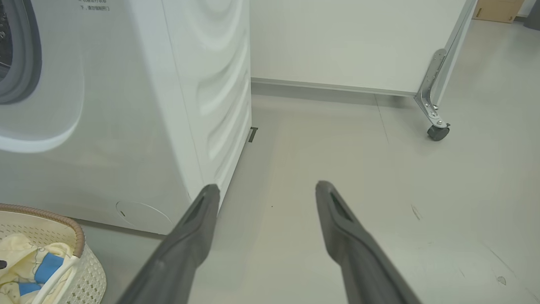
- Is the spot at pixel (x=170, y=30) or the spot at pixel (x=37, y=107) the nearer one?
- The spot at pixel (x=170, y=30) is the nearer one.
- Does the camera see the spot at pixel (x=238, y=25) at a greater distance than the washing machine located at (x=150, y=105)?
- yes
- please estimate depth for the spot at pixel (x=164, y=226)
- It's 460 mm away.
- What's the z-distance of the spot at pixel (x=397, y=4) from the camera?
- The depth is 730 mm.
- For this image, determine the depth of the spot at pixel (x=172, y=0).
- Depth: 257 mm.
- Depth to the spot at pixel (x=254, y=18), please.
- Roughly 803 mm from the viewpoint.
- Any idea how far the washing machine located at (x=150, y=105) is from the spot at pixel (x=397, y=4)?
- They're about 784 mm apart.
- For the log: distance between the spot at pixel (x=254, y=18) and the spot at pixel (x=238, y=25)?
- The distance is about 358 mm.
